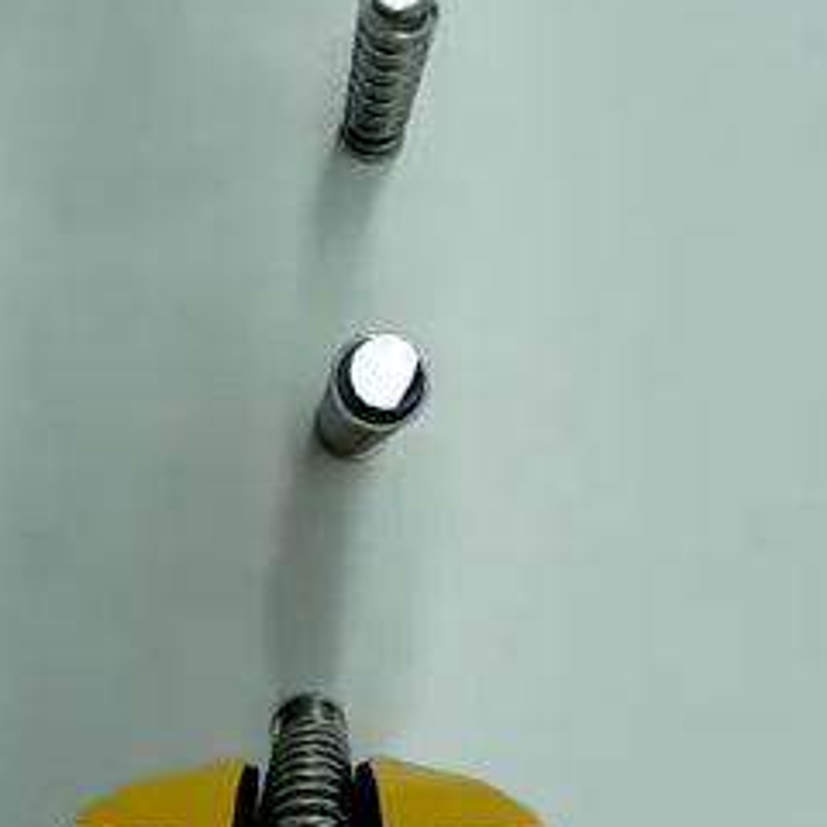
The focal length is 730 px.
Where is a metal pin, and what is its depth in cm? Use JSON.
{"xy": [377, 384], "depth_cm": 11.0}
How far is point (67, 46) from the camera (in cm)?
18.0
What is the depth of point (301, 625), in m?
0.162
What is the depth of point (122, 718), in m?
0.157
